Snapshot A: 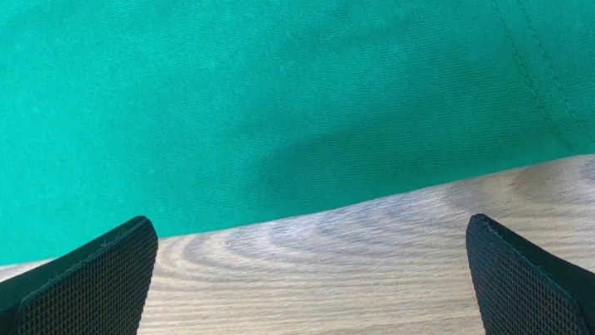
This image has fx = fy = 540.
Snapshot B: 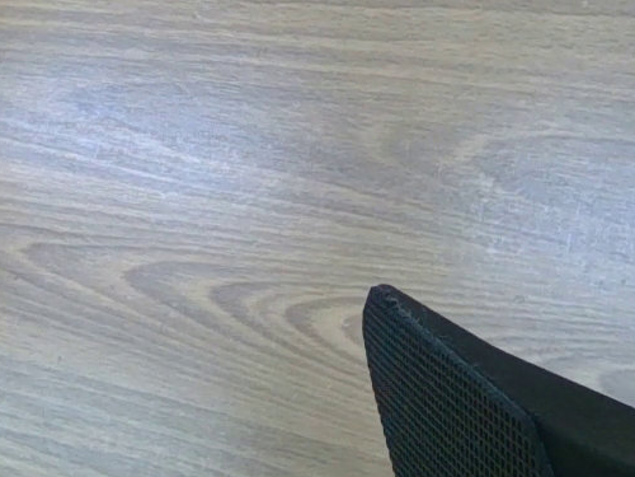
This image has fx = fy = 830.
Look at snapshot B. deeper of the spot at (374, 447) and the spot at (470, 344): The spot at (374, 447).
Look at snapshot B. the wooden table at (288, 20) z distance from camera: 32.3 centimeters.
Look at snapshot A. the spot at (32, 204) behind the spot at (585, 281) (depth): 14.5 centimeters.
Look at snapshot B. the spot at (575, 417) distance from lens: 9.4 centimeters.
